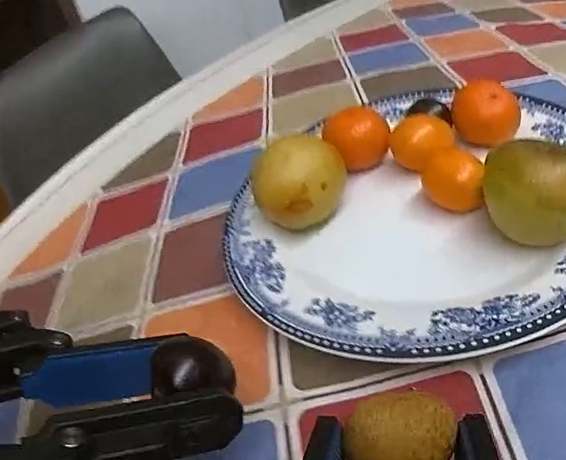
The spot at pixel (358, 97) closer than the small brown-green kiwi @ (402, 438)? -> no
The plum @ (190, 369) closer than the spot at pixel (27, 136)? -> yes
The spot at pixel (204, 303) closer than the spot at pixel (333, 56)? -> yes
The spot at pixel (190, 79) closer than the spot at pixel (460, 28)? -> no
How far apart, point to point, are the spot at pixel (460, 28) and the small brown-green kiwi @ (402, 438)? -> 18.3 inches
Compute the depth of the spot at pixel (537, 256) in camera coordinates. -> 7.4 inches
